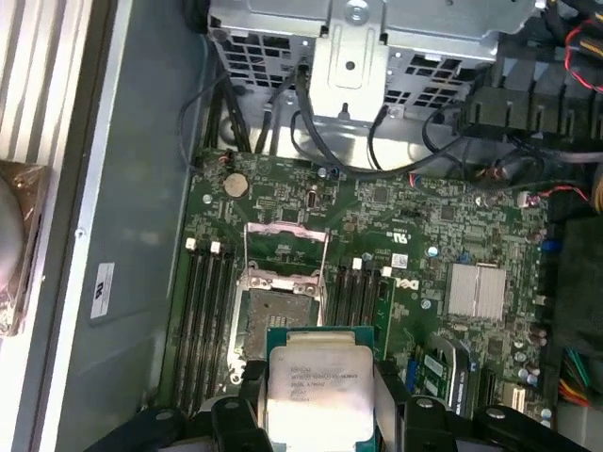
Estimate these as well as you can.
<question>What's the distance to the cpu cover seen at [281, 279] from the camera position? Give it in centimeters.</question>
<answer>30.6 centimeters</answer>
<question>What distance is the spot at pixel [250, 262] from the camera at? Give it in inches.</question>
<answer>12.4 inches</answer>
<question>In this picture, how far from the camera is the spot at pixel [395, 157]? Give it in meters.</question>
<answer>0.333 meters</answer>
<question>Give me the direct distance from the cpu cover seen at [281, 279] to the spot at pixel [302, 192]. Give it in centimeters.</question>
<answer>7.5 centimeters</answer>
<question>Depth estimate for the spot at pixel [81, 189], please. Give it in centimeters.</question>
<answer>17.1 centimeters</answer>
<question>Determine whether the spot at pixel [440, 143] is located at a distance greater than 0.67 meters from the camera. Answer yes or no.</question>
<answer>no</answer>
